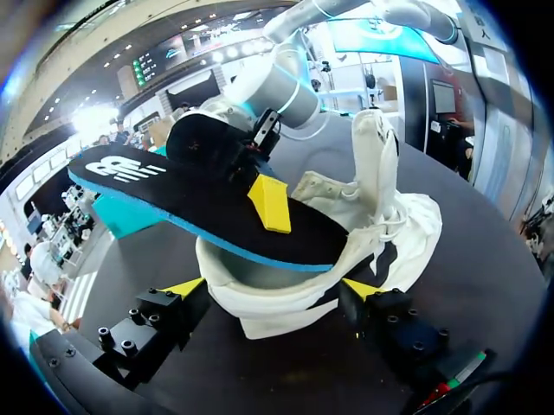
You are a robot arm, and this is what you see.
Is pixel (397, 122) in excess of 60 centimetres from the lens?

yes

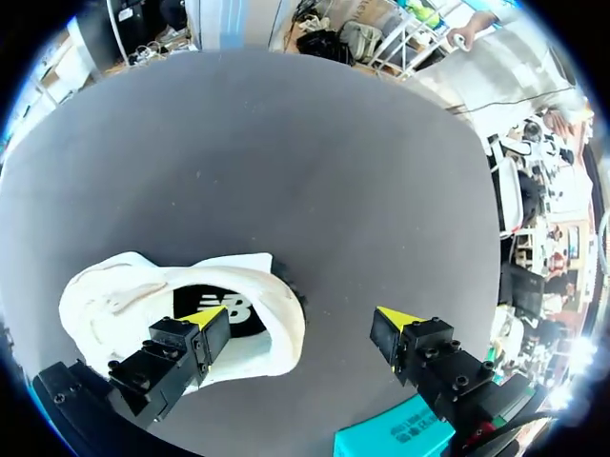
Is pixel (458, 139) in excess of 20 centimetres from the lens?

yes

